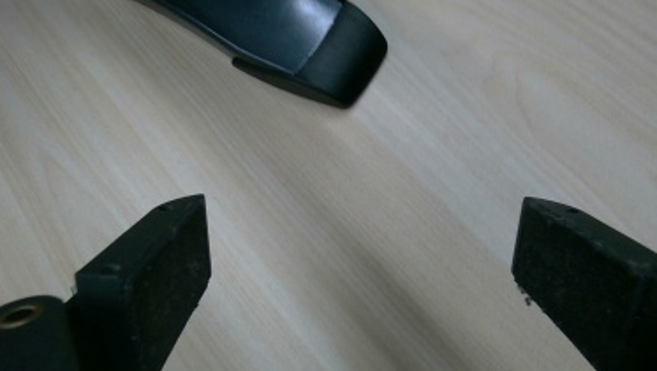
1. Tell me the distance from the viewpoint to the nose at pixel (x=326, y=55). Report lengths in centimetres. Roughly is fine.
17cm.
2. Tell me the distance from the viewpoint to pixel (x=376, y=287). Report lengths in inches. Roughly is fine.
6in.
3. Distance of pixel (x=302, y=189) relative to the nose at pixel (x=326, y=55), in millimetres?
61mm.
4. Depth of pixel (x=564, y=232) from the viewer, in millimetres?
78mm.
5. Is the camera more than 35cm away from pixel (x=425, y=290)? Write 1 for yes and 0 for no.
0
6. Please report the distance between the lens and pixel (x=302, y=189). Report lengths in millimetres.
169mm.
